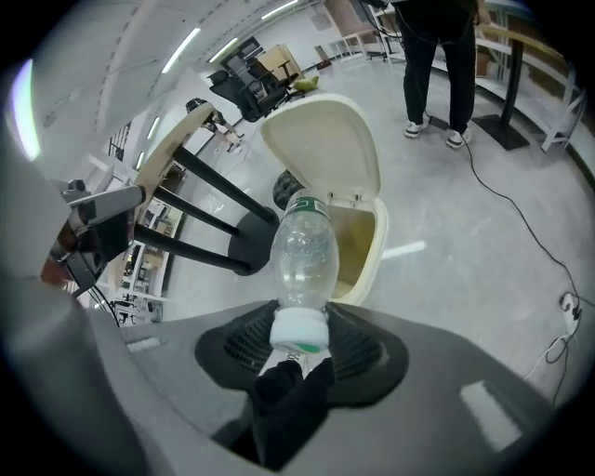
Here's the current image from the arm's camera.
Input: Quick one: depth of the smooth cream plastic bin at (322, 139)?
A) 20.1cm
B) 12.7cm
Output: A
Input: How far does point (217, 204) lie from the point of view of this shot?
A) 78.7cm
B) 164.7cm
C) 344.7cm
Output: B
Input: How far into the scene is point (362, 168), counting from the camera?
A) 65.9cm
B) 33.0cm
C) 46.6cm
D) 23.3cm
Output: D
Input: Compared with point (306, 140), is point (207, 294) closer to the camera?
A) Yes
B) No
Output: B
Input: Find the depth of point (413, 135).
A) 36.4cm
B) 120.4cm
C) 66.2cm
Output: C
